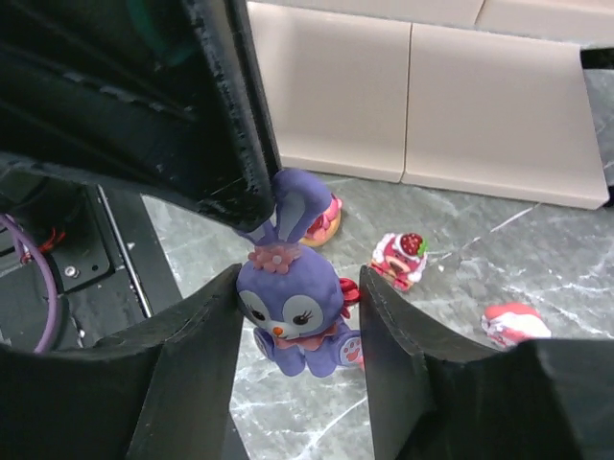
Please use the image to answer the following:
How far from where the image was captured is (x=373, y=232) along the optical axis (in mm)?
419

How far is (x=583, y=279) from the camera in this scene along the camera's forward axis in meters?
0.41

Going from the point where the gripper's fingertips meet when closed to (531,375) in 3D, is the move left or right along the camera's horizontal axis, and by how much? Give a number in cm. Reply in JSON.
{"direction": "right", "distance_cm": 2.4}

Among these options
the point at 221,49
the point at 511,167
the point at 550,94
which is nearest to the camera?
the point at 221,49

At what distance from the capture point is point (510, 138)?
0.44 m

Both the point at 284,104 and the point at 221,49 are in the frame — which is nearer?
the point at 221,49

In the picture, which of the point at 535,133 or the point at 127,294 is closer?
the point at 127,294

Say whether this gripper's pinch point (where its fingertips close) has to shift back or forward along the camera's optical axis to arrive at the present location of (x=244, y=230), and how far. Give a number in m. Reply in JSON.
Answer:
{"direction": "back", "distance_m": 0.044}

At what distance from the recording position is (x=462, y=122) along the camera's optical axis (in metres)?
0.45

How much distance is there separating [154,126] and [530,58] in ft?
1.85

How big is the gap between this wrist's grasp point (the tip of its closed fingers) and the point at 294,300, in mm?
37

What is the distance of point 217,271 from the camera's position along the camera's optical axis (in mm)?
396

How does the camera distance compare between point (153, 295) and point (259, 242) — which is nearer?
point (259, 242)

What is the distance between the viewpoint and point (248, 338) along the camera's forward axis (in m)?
0.08

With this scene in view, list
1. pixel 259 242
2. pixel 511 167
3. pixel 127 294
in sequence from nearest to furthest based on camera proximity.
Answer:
pixel 259 242
pixel 127 294
pixel 511 167

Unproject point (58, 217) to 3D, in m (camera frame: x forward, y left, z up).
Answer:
(0.385, 0.265, 0.012)

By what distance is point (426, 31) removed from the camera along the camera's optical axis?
1.675ft

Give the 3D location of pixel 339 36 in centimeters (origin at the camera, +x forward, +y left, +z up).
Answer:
(50.2, -3.3, 25.7)

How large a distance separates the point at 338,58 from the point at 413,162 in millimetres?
177

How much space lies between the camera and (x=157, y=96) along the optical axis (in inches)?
2.83

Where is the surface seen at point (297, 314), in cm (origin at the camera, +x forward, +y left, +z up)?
(11.6, 0.5, -2.7)

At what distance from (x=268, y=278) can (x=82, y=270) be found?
0.35m

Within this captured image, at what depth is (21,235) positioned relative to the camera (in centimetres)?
38.3

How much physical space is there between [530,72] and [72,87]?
559 mm

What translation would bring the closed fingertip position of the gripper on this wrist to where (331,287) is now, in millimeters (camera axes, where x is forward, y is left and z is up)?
(-33, -11, 0)

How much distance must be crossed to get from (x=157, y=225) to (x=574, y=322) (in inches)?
17.90

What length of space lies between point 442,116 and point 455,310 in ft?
0.76
